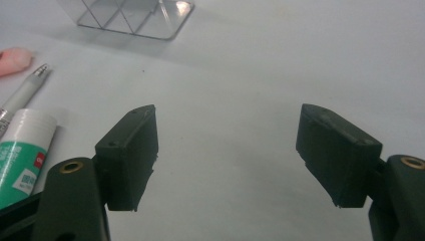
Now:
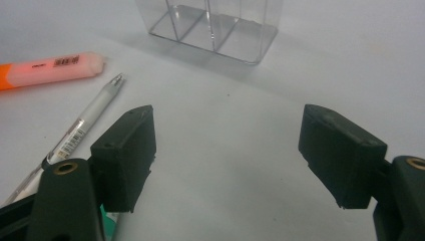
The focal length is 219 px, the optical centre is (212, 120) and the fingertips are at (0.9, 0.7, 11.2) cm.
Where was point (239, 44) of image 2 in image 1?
[156, 24]
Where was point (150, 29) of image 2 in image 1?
[77, 21]
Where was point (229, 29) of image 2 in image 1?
[148, 12]
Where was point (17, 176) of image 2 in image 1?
out of view
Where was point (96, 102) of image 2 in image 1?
[19, 93]
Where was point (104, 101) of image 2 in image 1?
[29, 91]
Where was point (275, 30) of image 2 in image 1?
[191, 6]
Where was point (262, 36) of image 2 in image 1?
[176, 13]
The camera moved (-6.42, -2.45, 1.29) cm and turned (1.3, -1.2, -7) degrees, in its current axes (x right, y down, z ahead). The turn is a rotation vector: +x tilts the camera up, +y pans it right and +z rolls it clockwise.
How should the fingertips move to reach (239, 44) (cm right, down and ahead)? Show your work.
Same point in image 1: (156, 24)
Lens distortion: small
Corrected for the turn = (156, 24) rotated by (-1.3, 1.2, 7) degrees = (173, 25)
Shift in x = 173 - 239 = -66 px
Pixels from centre = 173 - 212 = -39 px
Depth = (focal length * move right - pixels from centre * move ahead) / shift = (219 * (-6.42) - (-39) * 1.29) / (-66) = (-1405.98 - (-50.31)) / (-66) = -1355.67 / (-66) = 20.5 cm
Right of the camera = (x - centre x) * depth / focal length = (239 - 212) * 20.5 / 219 = 2.5 cm
Down from the camera = (y - centre y) * depth / focal length = (44 - 120) * 20.5 / 219 = -7.1 cm
Offset = (right, down, depth) - fingertips = (2.5, -7.1, 20.5) - (0.9, 0.7, 11.2) = (1.6, -7.8, 9.3) cm
Is that point where the fingertips would close? no
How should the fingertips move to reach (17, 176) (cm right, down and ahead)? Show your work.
Same point in image 1: out of view, so can't triangulate
Depth ~ 15.8 cm
Right of the camera = (x - centre x) * depth / focal length = (17 - 212) * 15.8 / 219 = -14.1 cm
Down from the camera = (y - centre y) * depth / focal length = (176 - 120) * 15.8 / 219 = 4.0 cm
Offset = (right, down, depth) - fingertips = (-14.1, 4.0, 15.8) - (0.9, 0.7, 11.2) = (-15.0, 3.3, 4.6) cm
Is that point where the fingertips would close? no
